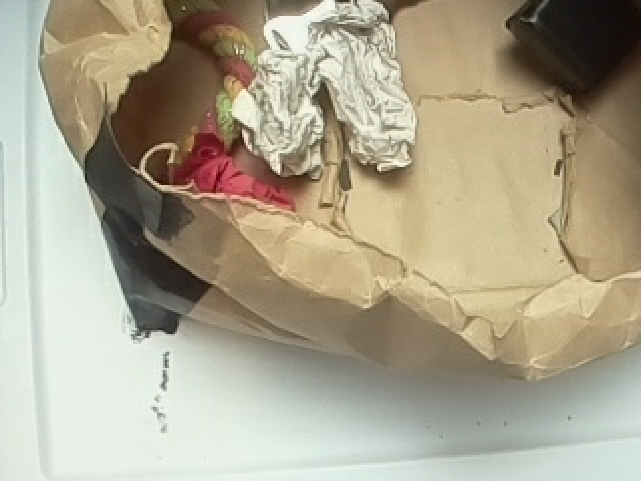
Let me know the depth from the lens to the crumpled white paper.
281 mm.

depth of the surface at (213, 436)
281 mm.

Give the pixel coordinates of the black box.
(576, 22)

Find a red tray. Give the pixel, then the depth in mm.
I don't see any red tray in this image.

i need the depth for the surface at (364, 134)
283 mm.

